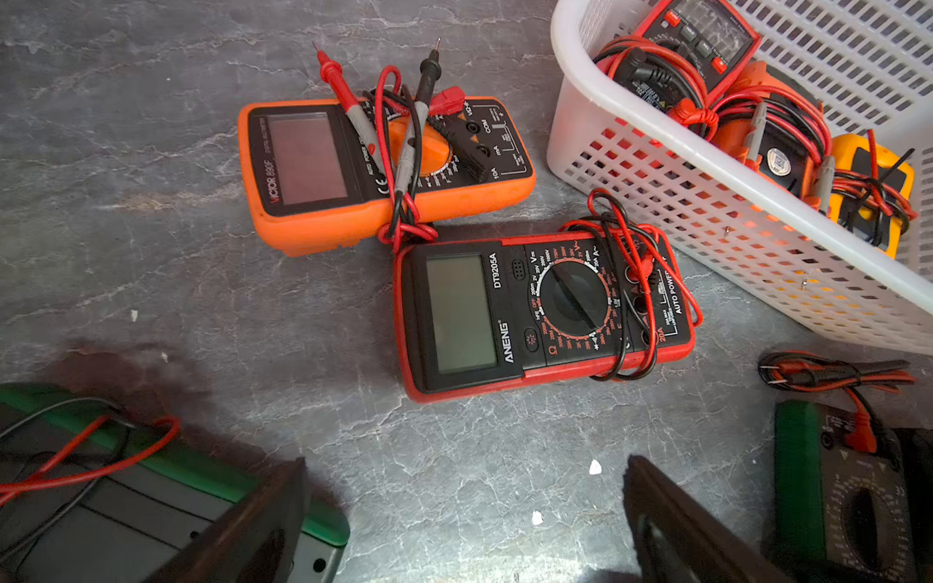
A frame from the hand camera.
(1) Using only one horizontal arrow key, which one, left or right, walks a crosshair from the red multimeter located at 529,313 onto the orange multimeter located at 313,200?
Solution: left
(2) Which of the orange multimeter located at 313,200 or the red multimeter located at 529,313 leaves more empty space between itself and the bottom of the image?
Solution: the orange multimeter
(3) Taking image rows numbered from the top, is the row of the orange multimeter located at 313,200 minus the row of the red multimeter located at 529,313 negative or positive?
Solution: negative
